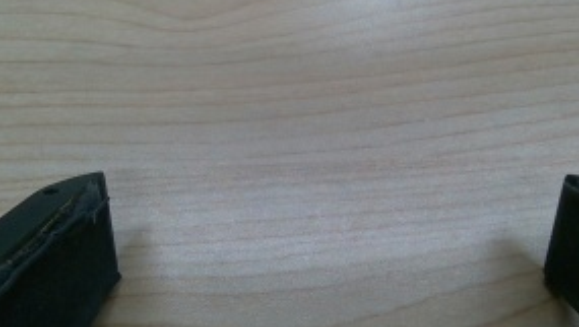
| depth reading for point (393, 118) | 11.9 cm |
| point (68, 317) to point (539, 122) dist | 11.9 cm |
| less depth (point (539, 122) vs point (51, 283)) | Point (51, 283) |
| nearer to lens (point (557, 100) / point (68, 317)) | Point (68, 317) |
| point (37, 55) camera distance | 12.9 cm |
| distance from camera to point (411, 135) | 11.6 cm |
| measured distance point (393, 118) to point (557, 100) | 4.6 cm |
